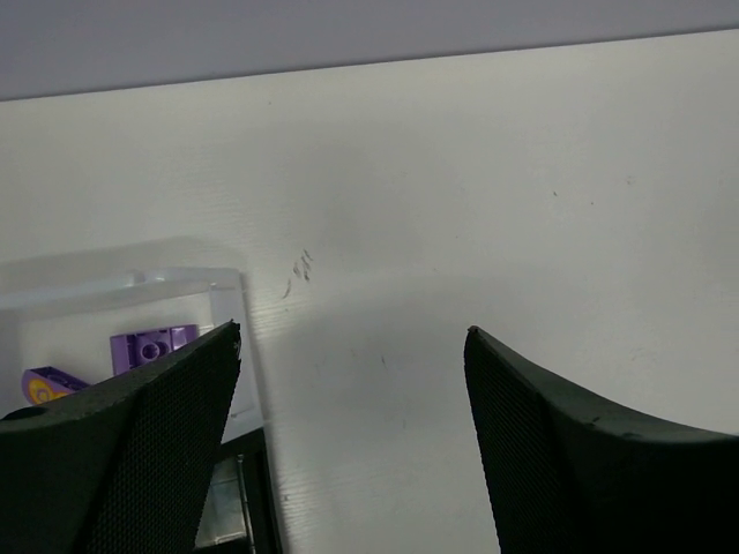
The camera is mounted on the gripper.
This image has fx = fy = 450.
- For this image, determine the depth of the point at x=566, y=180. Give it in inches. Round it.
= 17
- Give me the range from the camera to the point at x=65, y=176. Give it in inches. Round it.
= 14
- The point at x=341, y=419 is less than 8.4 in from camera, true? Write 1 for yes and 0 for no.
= 0
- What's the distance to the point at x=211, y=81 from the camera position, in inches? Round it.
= 15
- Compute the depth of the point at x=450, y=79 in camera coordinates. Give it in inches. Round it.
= 17
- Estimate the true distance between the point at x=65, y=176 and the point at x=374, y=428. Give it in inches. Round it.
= 13
